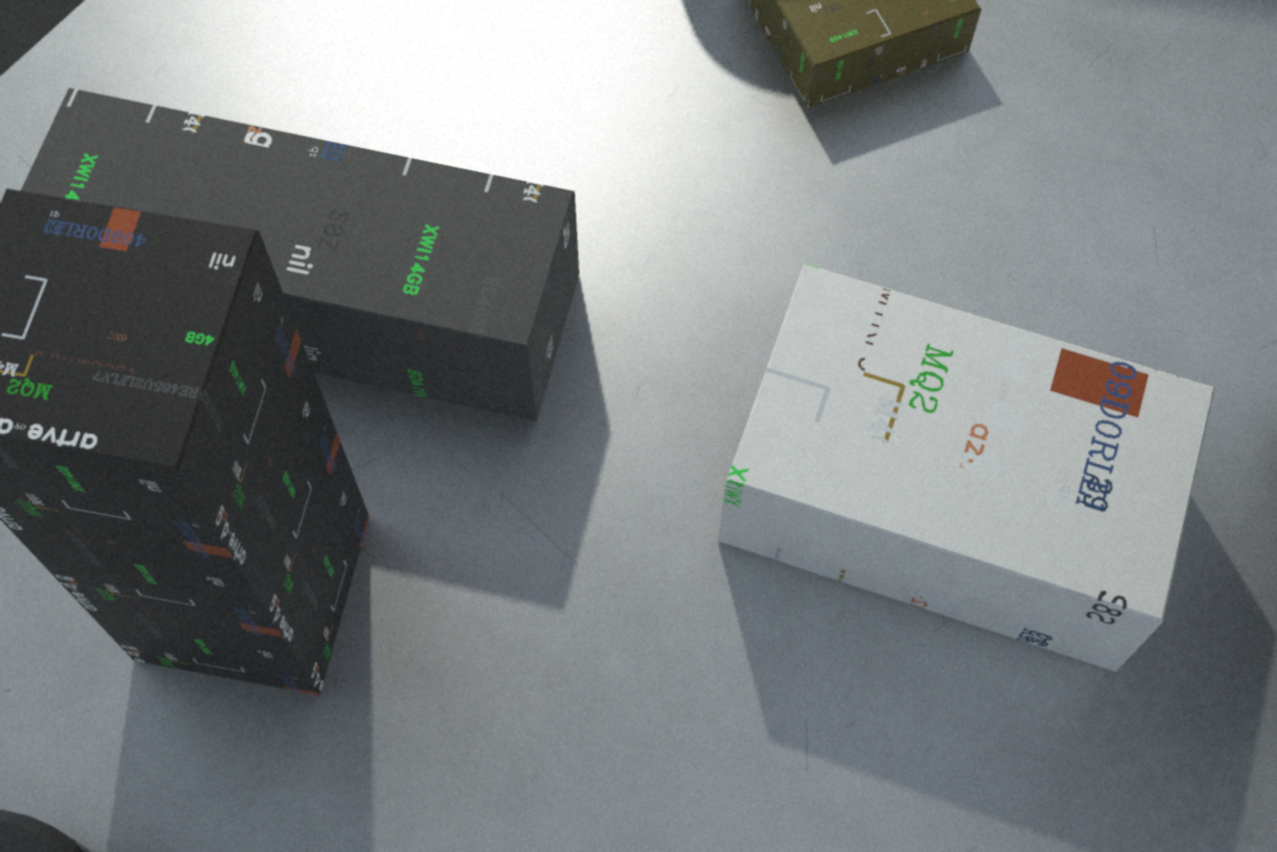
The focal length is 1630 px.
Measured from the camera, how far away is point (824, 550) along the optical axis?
1.947 ft

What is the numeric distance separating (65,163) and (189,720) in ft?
0.707

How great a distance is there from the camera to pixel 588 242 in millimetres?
678

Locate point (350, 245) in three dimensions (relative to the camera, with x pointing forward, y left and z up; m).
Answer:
(0.603, 0.107, 0.067)

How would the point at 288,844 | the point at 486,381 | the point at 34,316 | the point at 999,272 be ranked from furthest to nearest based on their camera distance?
the point at 999,272, the point at 486,381, the point at 288,844, the point at 34,316

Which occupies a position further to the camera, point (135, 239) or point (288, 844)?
point (288, 844)

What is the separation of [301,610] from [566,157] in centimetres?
24.5

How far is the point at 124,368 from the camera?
0.419 m

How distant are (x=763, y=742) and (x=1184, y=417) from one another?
19.0 centimetres

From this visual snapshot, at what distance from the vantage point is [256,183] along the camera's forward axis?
2.016 feet

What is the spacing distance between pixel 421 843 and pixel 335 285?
20.3 cm

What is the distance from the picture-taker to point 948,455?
0.573 meters

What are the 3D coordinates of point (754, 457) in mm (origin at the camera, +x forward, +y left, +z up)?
(572, -41, -11)

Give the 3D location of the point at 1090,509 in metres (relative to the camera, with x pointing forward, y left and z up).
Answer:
(0.564, -0.157, -0.029)

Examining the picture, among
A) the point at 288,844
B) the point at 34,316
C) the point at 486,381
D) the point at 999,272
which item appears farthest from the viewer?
the point at 999,272

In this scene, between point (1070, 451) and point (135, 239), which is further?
point (1070, 451)

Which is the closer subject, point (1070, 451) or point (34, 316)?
point (34, 316)

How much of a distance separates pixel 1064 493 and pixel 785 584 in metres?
0.111

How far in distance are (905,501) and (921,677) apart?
0.250 ft

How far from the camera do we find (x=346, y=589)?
608mm

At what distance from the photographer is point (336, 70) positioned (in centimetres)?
71.5

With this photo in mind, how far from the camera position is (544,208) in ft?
2.003

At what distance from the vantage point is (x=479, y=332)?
58.8 cm
